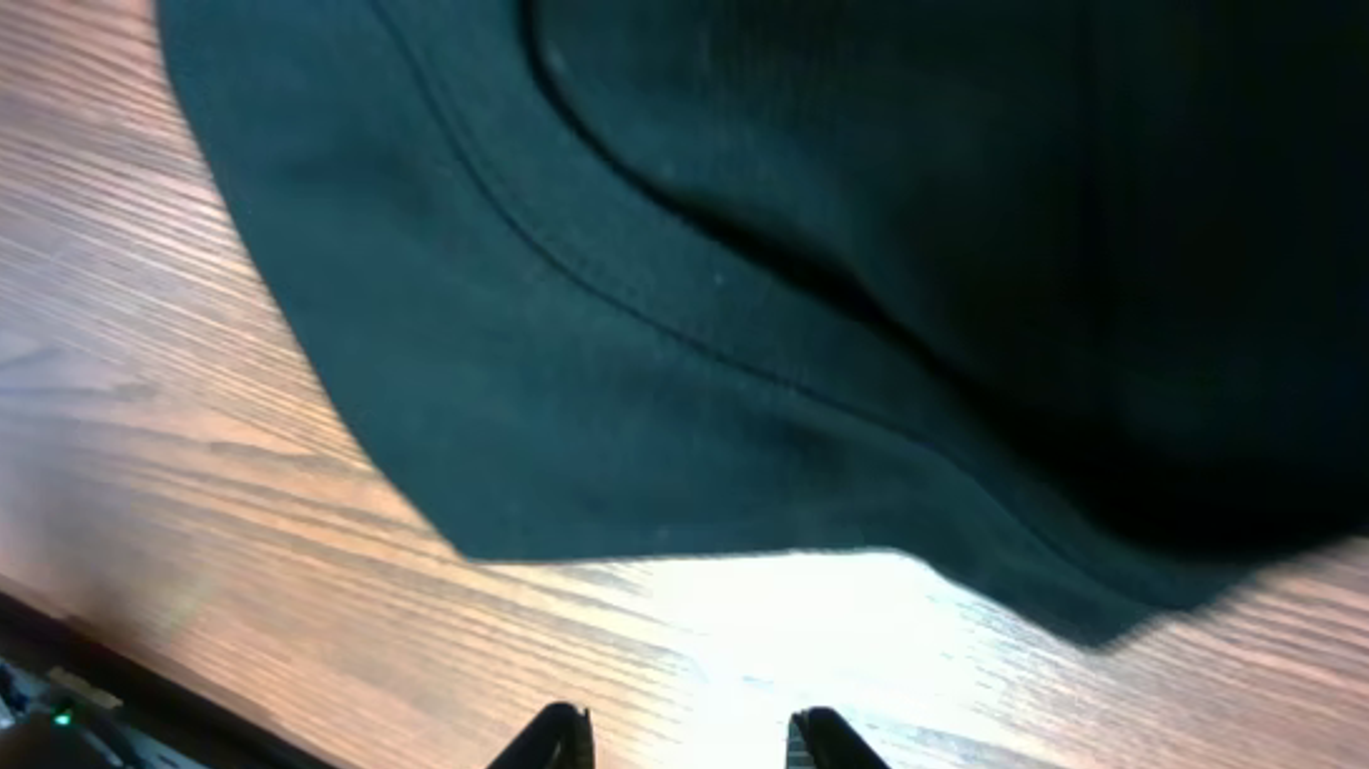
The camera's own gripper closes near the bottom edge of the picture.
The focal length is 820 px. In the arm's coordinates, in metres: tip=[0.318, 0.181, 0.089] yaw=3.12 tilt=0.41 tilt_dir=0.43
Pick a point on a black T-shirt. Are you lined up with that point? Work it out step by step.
Black T-shirt: pixel (985, 285)
Going straight down, the gripper lands at: (853, 385)
Error right in the picture ≈ 0.020 m
Error up in the picture ≈ 0.023 m
Picture right, in the arm's axes = (cos(yaw), sin(yaw)) = (cos(3.12), sin(3.12)) = (-1.000, 0.022)
Picture up, in the arm's axes = (-sin(yaw), cos(yaw)) = (-0.022, -1.000)
Move = error right · picture right + error up · picture up = 0.020 · (-1.000, 0.022) + 0.023 · (-0.022, -1.000) = (-0.021, -0.023) m
New position = tip + move = (0.318, 0.181) + (-0.021, -0.023) = (0.297, 0.158) m
Distance to move = √((-0.021)² + (-0.023)²) = 0.031 m
Lined up (within 0.02 m)? 0.031 ≥ 0.02, so no
